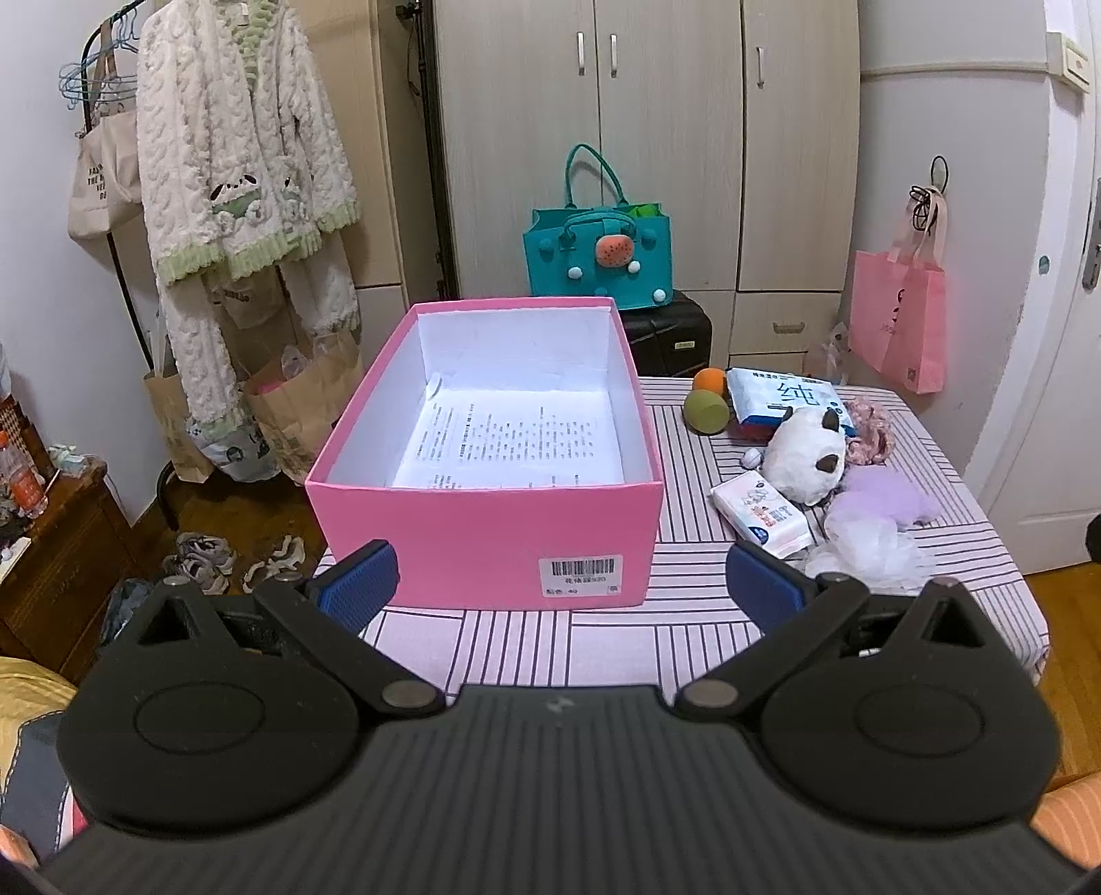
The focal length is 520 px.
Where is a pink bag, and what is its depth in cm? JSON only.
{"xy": [896, 318], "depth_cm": 92.2}
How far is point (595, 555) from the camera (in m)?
0.291
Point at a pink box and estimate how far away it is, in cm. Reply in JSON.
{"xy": [495, 443], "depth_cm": 48.0}
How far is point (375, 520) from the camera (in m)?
0.278
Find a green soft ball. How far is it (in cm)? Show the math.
Pixel: (705, 408)
Endpoints: (684, 401), (727, 423)
Apparent span = √((727 − 684)² + (423 − 401)²) = 48 px
Physical span ≈ 4.7 cm
Distance = focal length × physical span ÷ apparent span = 520 × 4.7 ÷ 48 = 50.9 cm
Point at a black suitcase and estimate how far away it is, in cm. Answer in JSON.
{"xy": [671, 337], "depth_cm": 105.5}
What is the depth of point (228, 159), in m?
0.705
